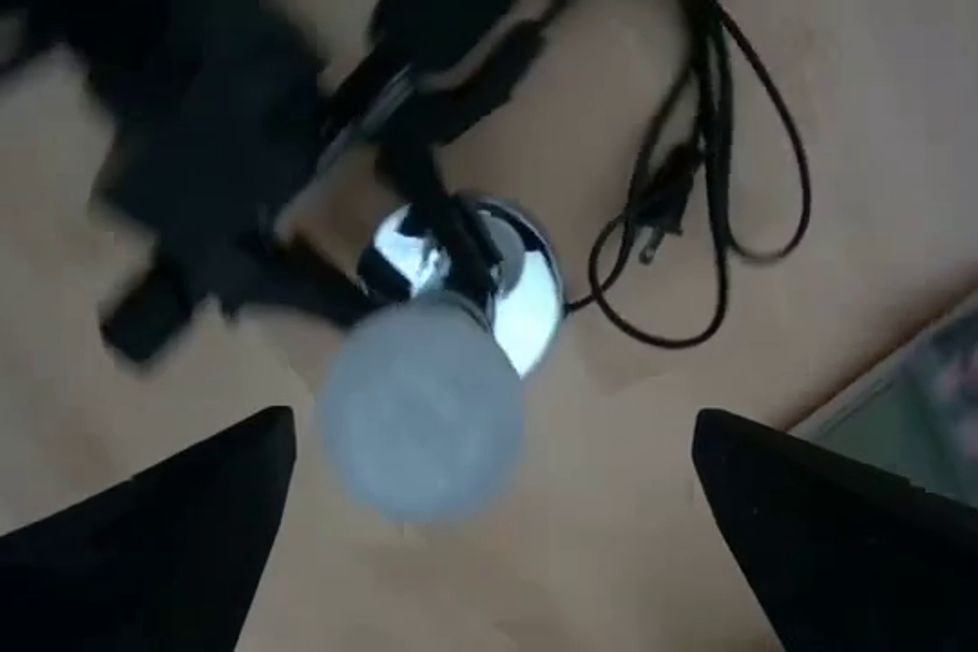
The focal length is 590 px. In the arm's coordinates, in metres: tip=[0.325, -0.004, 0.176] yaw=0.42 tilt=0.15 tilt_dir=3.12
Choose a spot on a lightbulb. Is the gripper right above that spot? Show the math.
Lightbulb: at (419, 408)
Going straight down, the gripper lands at: (509, 258)
Error right in the image ≈ -0.021 m
Error up in the image ≈ -0.016 m
Image right, in the arm's axes = (cos(yaw), sin(yaw)) = (cos(0.42), sin(0.42)) = (0.913, 0.408)
Image up, in the arm's axes = (-sin(yaw), cos(yaw)) = (-0.408, 0.913)
Move = error right × image right + error up × image up = -0.021 × (0.913, 0.408) + (-0.016) × (-0.408, 0.913) = (-0.013, -0.023) m
Target = tip + move = (0.325, -0.004) + (-0.013, -0.023) = (0.312, -0.027) m
Length of the move = √((-0.013)² + (-0.023)²) = 0.026 m
Lined up (within 0.02 m)? 0.026 ≥ 0.02, so no
